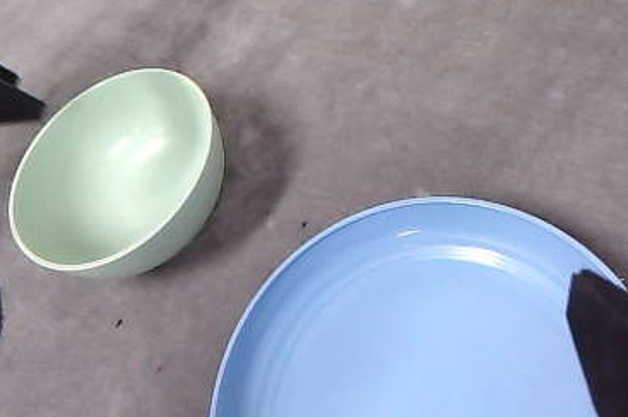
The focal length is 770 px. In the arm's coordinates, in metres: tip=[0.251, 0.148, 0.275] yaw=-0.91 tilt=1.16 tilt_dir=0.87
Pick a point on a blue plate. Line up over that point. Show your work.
Blue plate: pixel (401, 387)
Where the gripper would land: below the image
Offset right in the image ≈ -0.051 m
Offset up in the image ≈ 0.086 m
Image right, in the arm's axes = (cos(yaw), sin(yaw)) = (cos(-0.91), sin(-0.91)) = (0.614, -0.790)
Image up, in the arm's axes = (-sin(yaw), cos(yaw)) = (0.790, 0.614)
Move = offset right · image right + offset up · image up = -0.051 · (0.614, -0.790) + 0.086 · (0.790, 0.614) = (0.037, 0.093) m
Target = tip + move = (0.251, 0.148) + (0.037, 0.093) = (0.288, 0.241) m
Distance to move = √(0.037² + 0.093²) = 0.100 m
Lined up before the move (within 0.02 m)? 0.100 ≥ 0.02, so no
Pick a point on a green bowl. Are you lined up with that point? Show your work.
Green bowl: pixel (117, 187)
Where the gripper would land: below the image
Offset right in the image ≈ -0.227 m
Offset up in the image ≈ 0.245 m
Image right, in the arm's axes = (cos(yaw), sin(yaw)) = (cos(-0.91), sin(-0.91)) = (0.614, -0.790)
Image up, in the arm's axes = (-sin(yaw), cos(yaw)) = (0.790, 0.614)
Move = offset right · image right + offset up · image up = -0.227 · (0.614, -0.790) + 0.245 · (0.790, 0.614) = (0.054, 0.330) m
Target = tip + move = (0.251, 0.148) + (0.054, 0.330) = (0.305, 0.478) m
Distance to move = √(0.054² + 0.330²) = 0.334 m
Lined up (within 0.02 m)? 0.334 ≥ 0.02, so no
